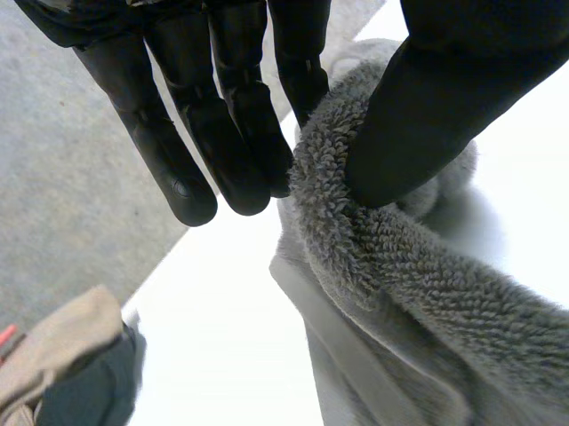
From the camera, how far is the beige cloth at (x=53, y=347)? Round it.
Approximately 34 cm

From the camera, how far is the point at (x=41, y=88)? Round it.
Approximately 59 cm

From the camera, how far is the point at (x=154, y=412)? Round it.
Approximately 33 cm

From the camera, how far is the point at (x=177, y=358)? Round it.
Approximately 37 cm

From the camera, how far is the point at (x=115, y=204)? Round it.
Approximately 66 cm

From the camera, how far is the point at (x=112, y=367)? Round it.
Approximately 35 cm

